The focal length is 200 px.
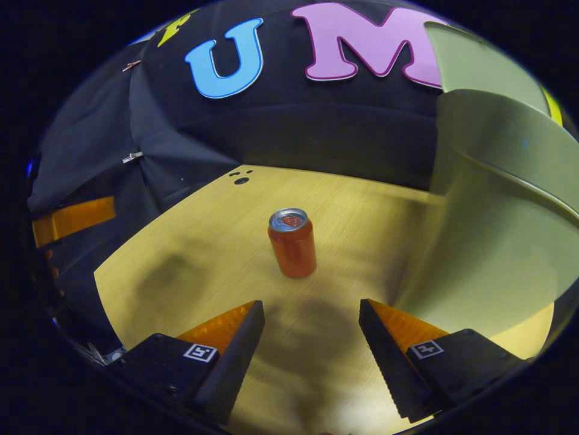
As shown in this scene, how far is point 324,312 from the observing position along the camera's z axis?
0.790ft

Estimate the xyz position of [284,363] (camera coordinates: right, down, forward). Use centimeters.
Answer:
(-1.2, 21.0, 18.2)

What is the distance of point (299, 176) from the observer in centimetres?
61.1

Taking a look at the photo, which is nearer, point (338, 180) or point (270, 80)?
point (270, 80)

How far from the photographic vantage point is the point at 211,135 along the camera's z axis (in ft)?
2.14

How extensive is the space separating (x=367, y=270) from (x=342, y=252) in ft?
0.20

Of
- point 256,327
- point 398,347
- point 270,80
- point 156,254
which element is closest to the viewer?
point 398,347

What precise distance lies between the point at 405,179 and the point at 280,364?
0.53 m

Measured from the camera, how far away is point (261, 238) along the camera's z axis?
1.301ft

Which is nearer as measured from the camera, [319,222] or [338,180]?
[319,222]

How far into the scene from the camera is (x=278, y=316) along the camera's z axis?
0.809ft

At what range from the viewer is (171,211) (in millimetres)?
577

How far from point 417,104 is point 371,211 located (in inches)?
11.46

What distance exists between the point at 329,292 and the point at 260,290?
10.9cm

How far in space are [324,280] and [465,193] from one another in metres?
0.26

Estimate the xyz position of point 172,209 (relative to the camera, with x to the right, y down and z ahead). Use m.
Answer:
(-0.410, -0.032, 0.588)

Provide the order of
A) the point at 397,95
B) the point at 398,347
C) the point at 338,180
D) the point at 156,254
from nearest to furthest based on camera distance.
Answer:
the point at 398,347, the point at 397,95, the point at 156,254, the point at 338,180

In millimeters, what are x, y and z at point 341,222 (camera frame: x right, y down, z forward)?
(109, 10, 396)

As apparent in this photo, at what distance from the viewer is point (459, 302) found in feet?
0.32

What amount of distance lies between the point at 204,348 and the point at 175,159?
89.0 centimetres

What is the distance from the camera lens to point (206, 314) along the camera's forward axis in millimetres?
261

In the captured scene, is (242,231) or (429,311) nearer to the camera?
(429,311)

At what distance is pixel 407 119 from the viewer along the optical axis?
302 mm
